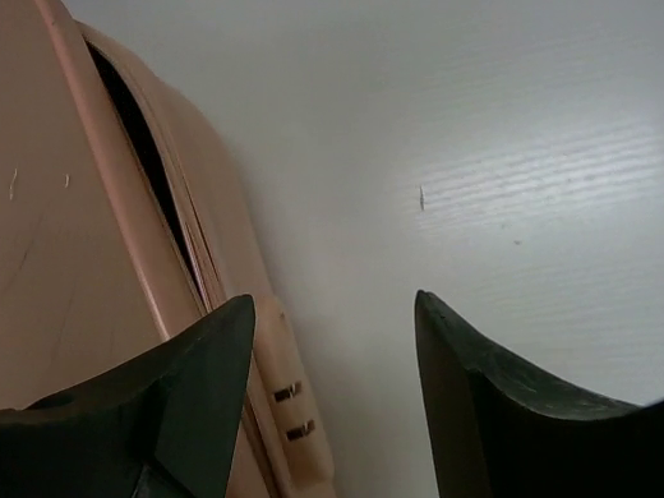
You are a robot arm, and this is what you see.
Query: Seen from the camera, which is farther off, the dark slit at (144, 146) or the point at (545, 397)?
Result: dark slit at (144, 146)
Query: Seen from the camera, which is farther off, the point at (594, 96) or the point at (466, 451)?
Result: point at (594, 96)
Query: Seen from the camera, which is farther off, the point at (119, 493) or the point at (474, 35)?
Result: point at (474, 35)
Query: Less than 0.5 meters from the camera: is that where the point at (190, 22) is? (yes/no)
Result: yes
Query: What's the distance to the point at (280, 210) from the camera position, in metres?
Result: 0.307
